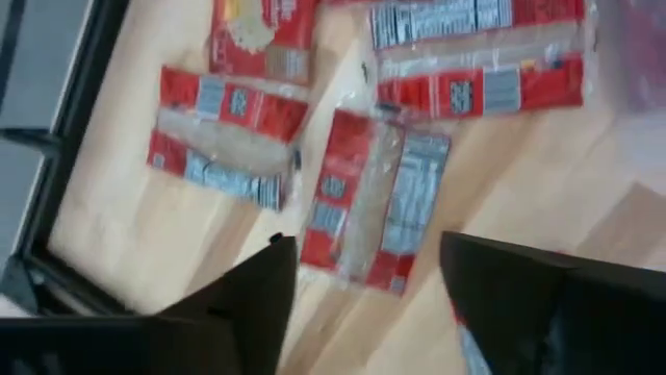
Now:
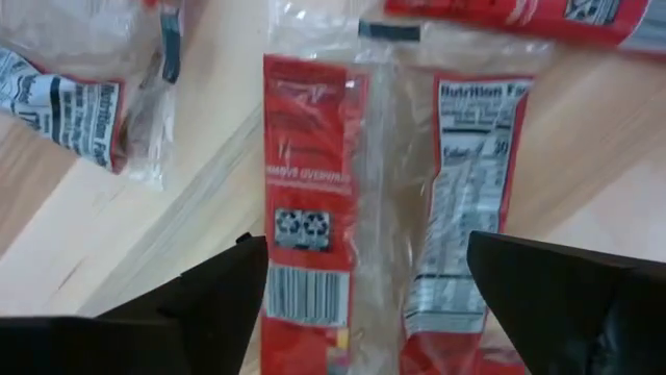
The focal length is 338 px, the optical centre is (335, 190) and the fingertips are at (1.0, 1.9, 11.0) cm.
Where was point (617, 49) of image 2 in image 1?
[484, 117]
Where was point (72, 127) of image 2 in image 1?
[264, 197]
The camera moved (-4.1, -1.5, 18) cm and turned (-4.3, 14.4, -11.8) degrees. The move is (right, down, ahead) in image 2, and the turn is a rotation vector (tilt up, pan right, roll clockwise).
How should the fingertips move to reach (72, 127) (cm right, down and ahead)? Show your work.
Same point in image 1: (264, 197)
Lens distortion: small
With the camera's turn undone = (264, 197) rotated by (4.3, -14.4, 11.8) degrees = (171, 146)
Disparity in x = 171 − 72 = 99 px
Pixels from centre = 171 − 335 = -164 px
Depth = (focal length × move right − pixels from centre × move ahead) / disparity = (338 × (-4.1) − (-164) × 18) / 99 = (-1385.8 − (-2952)) / 99 = 1566.2 / 99 = 15.8 cm
Right of the camera ≈ -12.5 cm
Down from the camera ≈ -3.0 cm
From the fingertips = (right, down, depth) − fingertips = (-12.5, -3.0, 15.8) − (1.0, 1.9, 11.0) = (-13.5, -4.9, 4.8) cm
Would closing now pinch that exact spot? no
